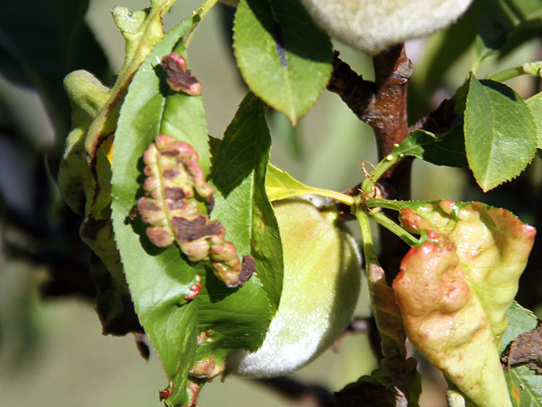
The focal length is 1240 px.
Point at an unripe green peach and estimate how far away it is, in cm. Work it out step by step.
Location: (305, 292)
Endpoints: (282, 374), (331, 209)
Apparent size = √((331 − 282)² + (374 − 209)²) = 172 px
Physical size ≈ 4.3 cm
Depth = focal length × physical size ÷ apparent size = 1240 × 4.3 ÷ 172 = 31.0 cm
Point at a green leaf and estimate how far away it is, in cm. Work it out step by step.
Location: (141, 258)
Endpoints: (151, 52), (169, 406)
Apparent size = √((169 − 151)² + (406 − 52)²) = 354 px
Physical size ≈ 7.8 cm
Depth = focal length × physical size ÷ apparent size = 1240 × 7.8 ÷ 354 = 27.3 cm
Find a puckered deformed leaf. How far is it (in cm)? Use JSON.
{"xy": [466, 299], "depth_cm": 27.1}
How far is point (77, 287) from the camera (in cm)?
43.1
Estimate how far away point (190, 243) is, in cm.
27.1
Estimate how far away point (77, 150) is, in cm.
28.4
